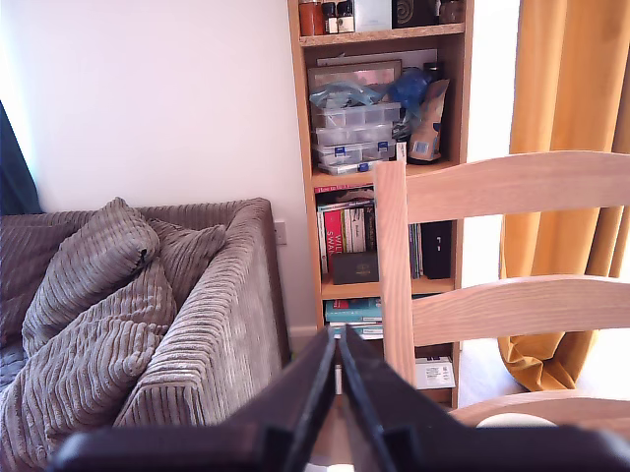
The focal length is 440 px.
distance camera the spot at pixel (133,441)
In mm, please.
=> roughly 57mm
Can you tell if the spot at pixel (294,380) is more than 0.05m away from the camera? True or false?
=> true
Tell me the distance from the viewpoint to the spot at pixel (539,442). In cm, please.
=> roughly 5.4cm
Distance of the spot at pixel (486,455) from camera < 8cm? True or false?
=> true
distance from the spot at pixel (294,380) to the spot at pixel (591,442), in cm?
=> roughly 5.7cm
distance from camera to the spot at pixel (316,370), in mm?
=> roughly 101mm
